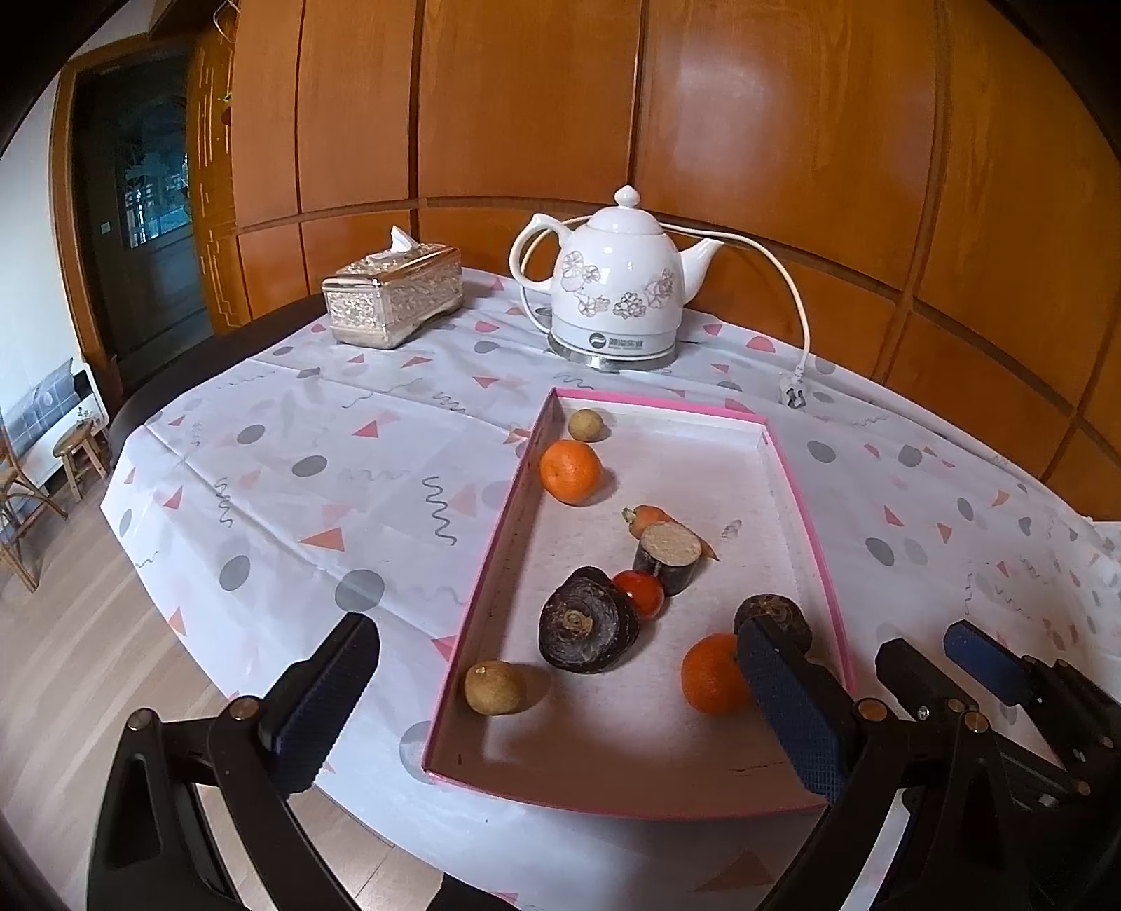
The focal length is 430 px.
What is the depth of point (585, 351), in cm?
44.9
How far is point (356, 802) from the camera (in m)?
0.140
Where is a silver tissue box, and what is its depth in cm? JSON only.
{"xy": [393, 295], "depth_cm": 44.7}
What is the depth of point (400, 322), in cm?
47.6
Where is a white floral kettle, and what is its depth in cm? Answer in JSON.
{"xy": [617, 288], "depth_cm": 39.1}
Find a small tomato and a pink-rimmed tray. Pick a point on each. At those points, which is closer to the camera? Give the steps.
Small tomato: pixel (642, 594), depth ≈ 20.7 cm
Pink-rimmed tray: pixel (747, 490), depth ≈ 30.4 cm
Depths: 20.7 < 30.4
Closer: small tomato
